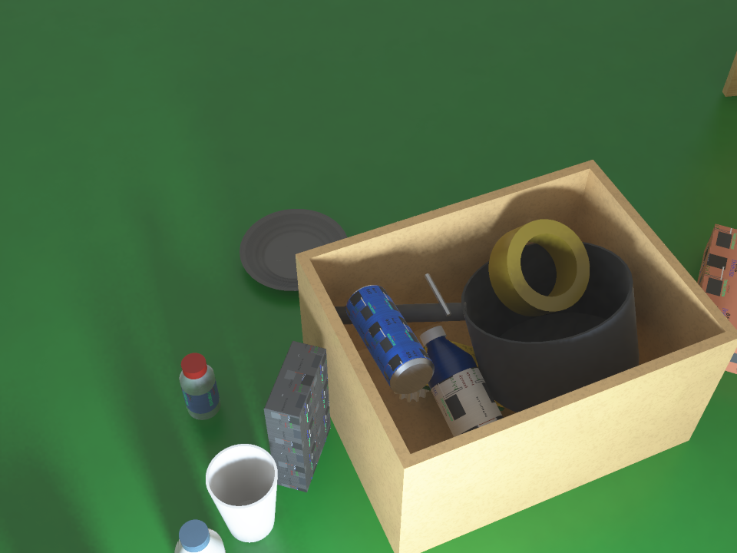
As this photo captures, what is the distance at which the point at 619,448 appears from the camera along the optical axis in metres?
1.111

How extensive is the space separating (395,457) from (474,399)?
19.5 cm

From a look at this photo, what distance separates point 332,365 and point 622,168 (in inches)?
26.04

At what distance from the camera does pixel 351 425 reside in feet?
3.595

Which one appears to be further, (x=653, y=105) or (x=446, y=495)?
(x=653, y=105)

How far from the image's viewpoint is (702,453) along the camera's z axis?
3.863 ft

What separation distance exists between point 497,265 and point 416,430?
9.28 inches

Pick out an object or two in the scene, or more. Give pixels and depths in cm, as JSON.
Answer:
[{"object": "pot", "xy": [546, 362], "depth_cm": 105.1}]

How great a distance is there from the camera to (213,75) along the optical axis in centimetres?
164.9

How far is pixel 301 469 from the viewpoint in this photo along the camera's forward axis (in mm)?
1101

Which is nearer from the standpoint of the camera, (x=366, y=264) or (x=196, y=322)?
(x=366, y=264)

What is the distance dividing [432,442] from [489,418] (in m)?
0.113

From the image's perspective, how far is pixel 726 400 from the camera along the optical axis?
1.227 meters

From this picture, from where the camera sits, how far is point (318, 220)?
1.409 meters

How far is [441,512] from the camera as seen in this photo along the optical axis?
3.392ft

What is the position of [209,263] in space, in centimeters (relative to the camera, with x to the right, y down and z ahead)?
(-23.0, -1.9, 137.5)

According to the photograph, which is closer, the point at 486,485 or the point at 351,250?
the point at 486,485

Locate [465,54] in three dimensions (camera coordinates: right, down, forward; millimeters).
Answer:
(173, -395, 1688)
